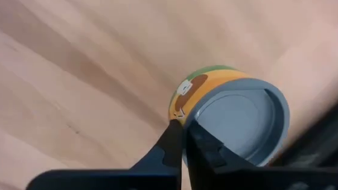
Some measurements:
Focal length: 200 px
How far does the camera sit from the can at column 234, row 120?
Roughly 12.2 cm.

For the log: distance between the surface at column 222, row 58 and the can at column 234, row 120?
Roughly 7.0 cm.

Can you tell how far the surface at column 306, row 55 is from the camera?
Roughly 18.8 cm.

Let me know the depth of the surface at column 170, row 66.
Roughly 16.5 cm.

depth from camera for the surface at column 222, row 58
Roughly 17.2 cm.

How far is it from the surface at column 50, row 133 over to the surface at column 100, row 123?
Roughly 4.1 cm.

